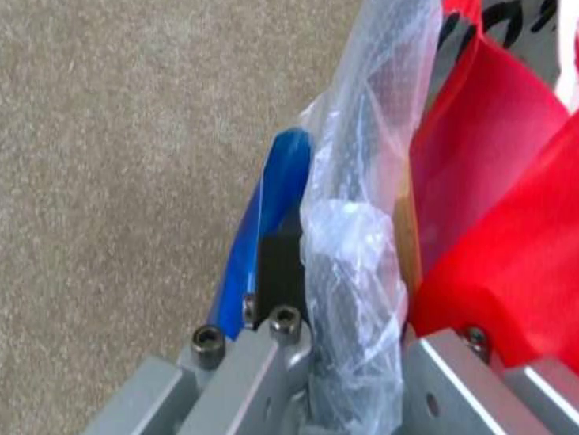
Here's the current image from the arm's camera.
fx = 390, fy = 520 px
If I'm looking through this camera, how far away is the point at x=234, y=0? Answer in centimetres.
Approx. 45.9 centimeters
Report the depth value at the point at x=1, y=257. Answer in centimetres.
Approx. 32.1 centimeters
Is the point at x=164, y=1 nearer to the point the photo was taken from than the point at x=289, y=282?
No
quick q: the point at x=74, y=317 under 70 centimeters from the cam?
Yes
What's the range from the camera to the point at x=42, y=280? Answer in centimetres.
Approx. 32.5 centimeters
